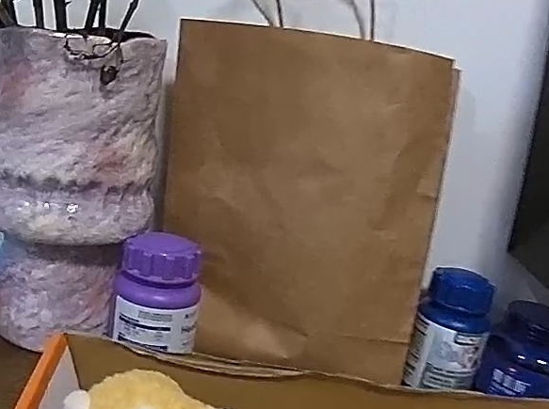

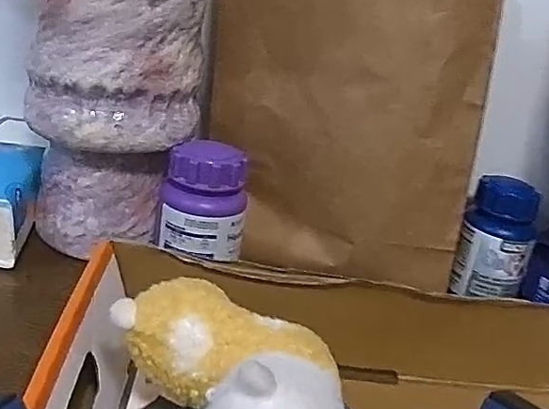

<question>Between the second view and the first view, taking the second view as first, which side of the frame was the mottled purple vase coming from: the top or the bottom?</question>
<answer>the top</answer>
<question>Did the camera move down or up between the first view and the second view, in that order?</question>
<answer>down</answer>
